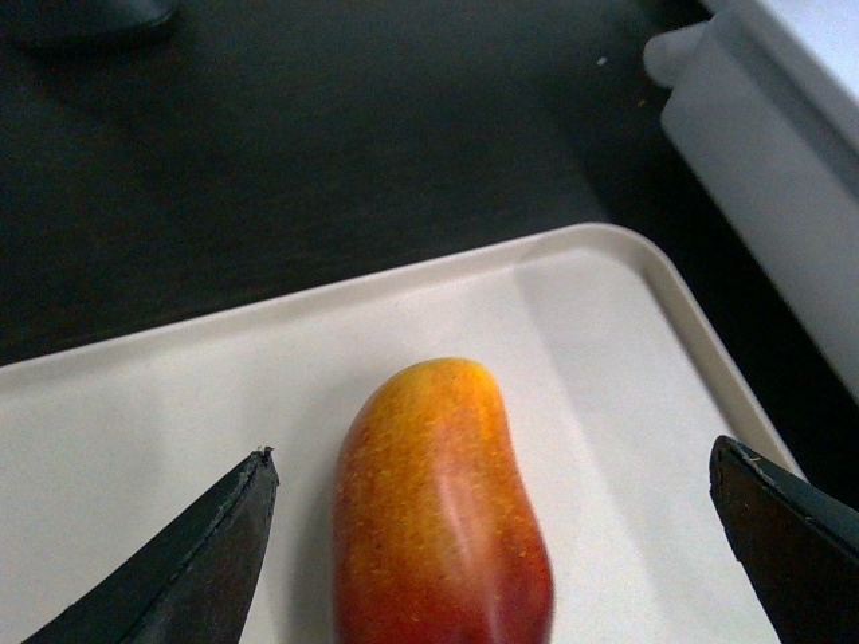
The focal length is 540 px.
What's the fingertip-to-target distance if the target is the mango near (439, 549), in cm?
5.0 cm
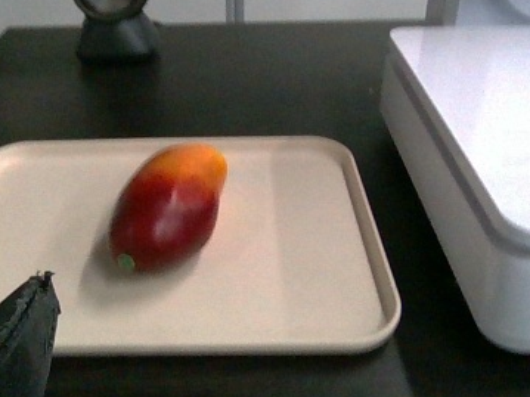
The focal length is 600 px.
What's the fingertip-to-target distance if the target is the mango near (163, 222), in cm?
26.3 cm
